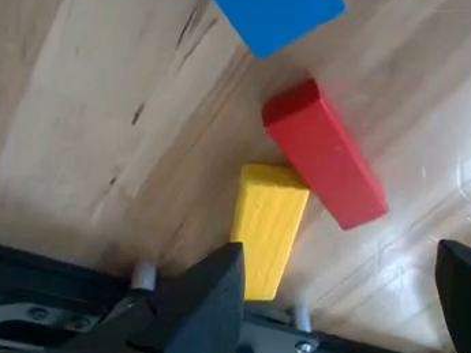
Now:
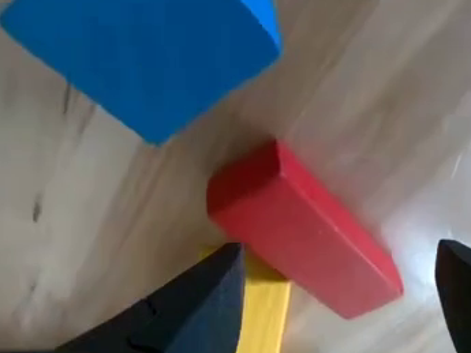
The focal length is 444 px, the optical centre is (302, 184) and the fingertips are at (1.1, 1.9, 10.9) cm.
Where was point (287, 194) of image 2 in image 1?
[321, 116]
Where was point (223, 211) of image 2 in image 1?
[274, 124]
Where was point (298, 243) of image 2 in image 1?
[320, 158]
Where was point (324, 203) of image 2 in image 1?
[343, 129]
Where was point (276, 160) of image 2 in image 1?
[316, 90]
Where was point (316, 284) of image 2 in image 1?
[327, 195]
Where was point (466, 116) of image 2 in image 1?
[444, 80]
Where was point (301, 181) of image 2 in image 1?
[330, 109]
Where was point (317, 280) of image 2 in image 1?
[328, 191]
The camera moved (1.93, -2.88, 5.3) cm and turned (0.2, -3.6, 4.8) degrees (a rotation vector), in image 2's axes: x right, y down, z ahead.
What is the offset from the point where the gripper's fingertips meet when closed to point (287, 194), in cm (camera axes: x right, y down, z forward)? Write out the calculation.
In image 1: (321, 116)
Lens distortion: small
With the camera's turn undone = (321, 116) rotated by (-0.2, 3.6, -4.8) degrees = (343, 115)
Disparity in y = 115 - 194 = -79 px
Pixels from centre = 115 - 184 = -69 px
Depth = (focal length · move down - pixels from centre · move ahead) / disparity = (444 · (-2.88) - (-69) · 5.3) / (-79) = (-1278.72 - (-365.7)) / (-79) = -913.02 / (-79) = 11.6 cm
Right of the camera = (x - centre x) · depth / focal length = (287 - 302) · 11.6 / 444 = -0.4 cm
Down from the camera = (y - centre y) · depth / focal length = (194 - 184) · 11.6 / 444 = 0.3 cm
From the fingertips = (right, down, depth) - fingertips = (-0.4, 0.3, 11.6) - (1.1, 1.9, 10.9) = (-1.5, -1.6, 0.7) cm
Is that point where the fingertips would close? maybe
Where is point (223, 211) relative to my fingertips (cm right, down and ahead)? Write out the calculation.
In image 1: (274, 124)
Lens distortion: small
With the camera's turn undone = (274, 124) rotated by (-0.2, 3.6, -4.8) degrees = (297, 127)
Disparity in y = 127 - 211 = -84 px
Pixels from centre = 127 - 184 = -57 px
Depth = (focal length · move down - pixels from centre · move ahead) / disparity = (444 · (-2.88) - (-57) · 5.3) / (-84) = (-1278.72 - (-302.1)) / (-84) = -976.62 / (-84) = 11.6 cm
Right of the camera = (x - centre x) · depth / focal length = (223 - 302) · 11.6 / 444 = -2.1 cm
Down from the camera = (y - centre y) · depth / focal length = (211 - 184) · 11.6 / 444 = 0.7 cm
From the fingertips = (right, down, depth) - fingertips = (-2.1, 0.7, 11.6) - (1.1, 1.9, 10.9) = (-3.2, -1.2, 0.7) cm
Is that point where the fingertips would close? maybe
